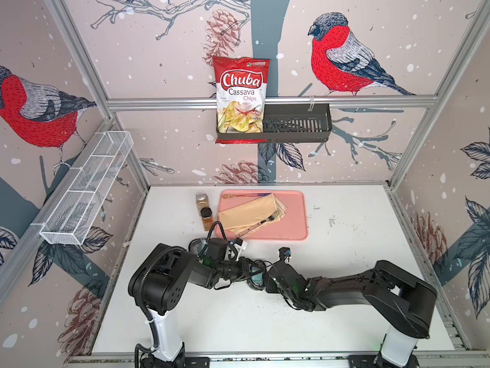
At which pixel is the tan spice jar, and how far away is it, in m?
(201, 199), 1.048 m
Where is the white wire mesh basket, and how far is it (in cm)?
(106, 151), 91.0 cm
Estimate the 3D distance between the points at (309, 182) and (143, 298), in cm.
94.3
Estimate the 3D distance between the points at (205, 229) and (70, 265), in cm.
45.2
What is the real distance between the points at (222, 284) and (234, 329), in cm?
14.6
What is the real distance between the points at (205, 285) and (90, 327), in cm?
47.3
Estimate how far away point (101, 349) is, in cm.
80.0
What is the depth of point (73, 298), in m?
0.798
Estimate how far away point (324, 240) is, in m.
1.039
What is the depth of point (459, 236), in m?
0.865
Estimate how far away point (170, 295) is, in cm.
50.2
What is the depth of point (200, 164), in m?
1.190
